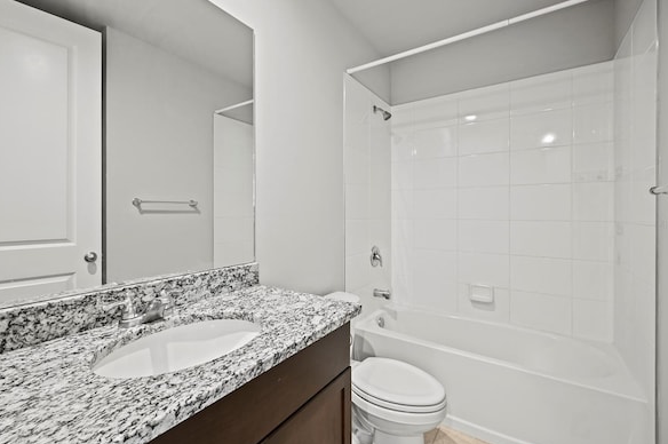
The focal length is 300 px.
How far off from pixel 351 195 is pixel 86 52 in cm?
154

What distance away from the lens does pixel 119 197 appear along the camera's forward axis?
0.94m

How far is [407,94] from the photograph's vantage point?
2636mm

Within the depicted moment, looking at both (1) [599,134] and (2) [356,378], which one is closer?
(2) [356,378]

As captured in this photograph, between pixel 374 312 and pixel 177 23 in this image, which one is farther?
pixel 374 312

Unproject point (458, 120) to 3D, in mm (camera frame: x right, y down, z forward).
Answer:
(969, -791, 2383)

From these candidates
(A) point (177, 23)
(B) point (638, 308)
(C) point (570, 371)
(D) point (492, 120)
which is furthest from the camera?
(D) point (492, 120)

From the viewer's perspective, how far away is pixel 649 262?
4.62 feet

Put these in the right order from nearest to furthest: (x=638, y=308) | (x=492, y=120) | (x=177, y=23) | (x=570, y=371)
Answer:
(x=177, y=23), (x=638, y=308), (x=570, y=371), (x=492, y=120)

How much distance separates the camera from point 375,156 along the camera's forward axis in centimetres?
245

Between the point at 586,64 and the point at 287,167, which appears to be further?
the point at 586,64

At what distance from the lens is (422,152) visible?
2.54m

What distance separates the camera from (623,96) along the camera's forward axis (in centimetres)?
173

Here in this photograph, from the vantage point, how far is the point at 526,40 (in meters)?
2.17

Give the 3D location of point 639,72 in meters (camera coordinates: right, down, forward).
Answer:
(1.51, -0.74, 1.51)

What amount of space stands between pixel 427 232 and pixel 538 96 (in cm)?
122

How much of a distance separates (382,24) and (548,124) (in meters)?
1.33

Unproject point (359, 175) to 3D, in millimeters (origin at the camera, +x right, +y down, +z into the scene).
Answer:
(189, -340, 2240)

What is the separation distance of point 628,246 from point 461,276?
0.99 metres

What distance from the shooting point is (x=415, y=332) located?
239 centimetres

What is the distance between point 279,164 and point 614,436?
2010mm

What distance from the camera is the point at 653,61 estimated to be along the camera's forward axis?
1349 mm

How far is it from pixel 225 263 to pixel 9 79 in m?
0.80
